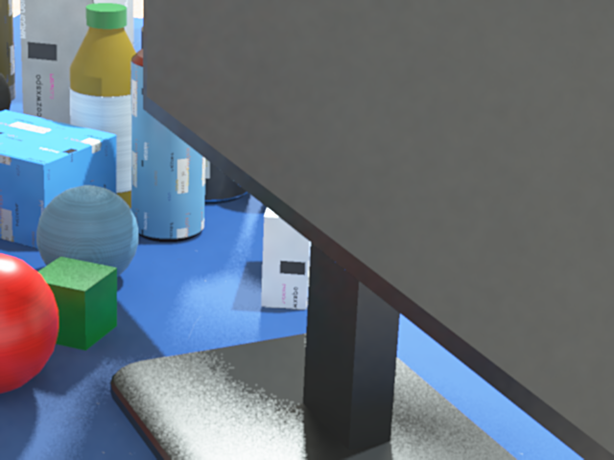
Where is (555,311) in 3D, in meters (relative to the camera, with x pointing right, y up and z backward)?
(0.094, -0.031, -0.531)

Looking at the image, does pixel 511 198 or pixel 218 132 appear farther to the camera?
pixel 218 132

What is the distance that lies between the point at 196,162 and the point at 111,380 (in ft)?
0.814

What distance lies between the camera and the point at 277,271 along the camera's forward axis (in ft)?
2.985

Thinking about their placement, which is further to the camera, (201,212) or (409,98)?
(201,212)

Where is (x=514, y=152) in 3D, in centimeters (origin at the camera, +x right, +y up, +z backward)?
(8.0, 3.0, -54.3)

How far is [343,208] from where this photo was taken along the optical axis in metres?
0.681

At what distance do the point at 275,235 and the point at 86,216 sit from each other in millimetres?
122

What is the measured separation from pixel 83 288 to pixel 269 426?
0.158m

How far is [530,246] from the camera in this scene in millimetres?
542

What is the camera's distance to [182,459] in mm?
717

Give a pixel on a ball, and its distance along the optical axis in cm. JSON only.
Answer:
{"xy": [88, 228], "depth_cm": 90.0}

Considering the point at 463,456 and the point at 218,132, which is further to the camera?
the point at 218,132

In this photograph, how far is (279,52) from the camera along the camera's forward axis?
72.6 centimetres

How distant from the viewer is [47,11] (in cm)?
113.2

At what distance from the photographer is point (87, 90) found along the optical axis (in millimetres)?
1039

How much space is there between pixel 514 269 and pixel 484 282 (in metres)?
0.023

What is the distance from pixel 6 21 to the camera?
4.276 ft
